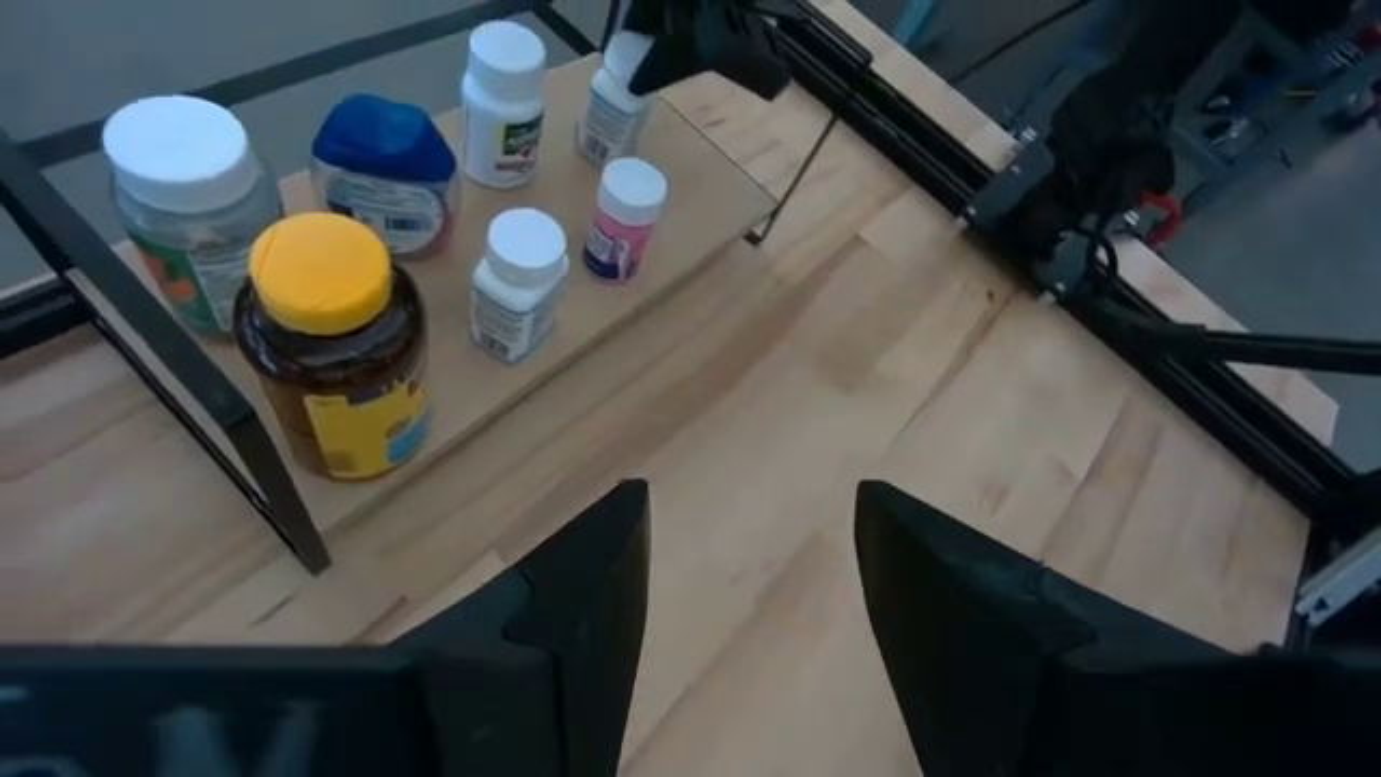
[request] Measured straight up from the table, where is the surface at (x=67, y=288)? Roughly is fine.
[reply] Relative to the table, the height of the surface at (x=67, y=288) is 16 mm.
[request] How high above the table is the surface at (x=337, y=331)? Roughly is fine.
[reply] Measured up from the table, the surface at (x=337, y=331) is at 165 mm.
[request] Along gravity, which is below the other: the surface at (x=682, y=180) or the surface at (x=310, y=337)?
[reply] The one that's lower is the surface at (x=682, y=180).
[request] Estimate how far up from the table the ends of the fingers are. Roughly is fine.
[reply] To bring its tips level with the table, the hand must descend 313 mm.
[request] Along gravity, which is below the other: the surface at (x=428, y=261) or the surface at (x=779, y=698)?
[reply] The one that's lower is the surface at (x=779, y=698).
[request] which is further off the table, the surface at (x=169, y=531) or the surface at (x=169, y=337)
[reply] Of the surface at (x=169, y=531) and the surface at (x=169, y=337), the surface at (x=169, y=337) is higher.
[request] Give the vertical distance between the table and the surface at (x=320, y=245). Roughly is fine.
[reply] The surface at (x=320, y=245) is 178 mm above the table.
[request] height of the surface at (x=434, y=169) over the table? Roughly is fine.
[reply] Measured up from the table, the surface at (x=434, y=169) is at 117 mm.
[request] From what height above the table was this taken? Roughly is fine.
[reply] The camera is 409 mm above the table.
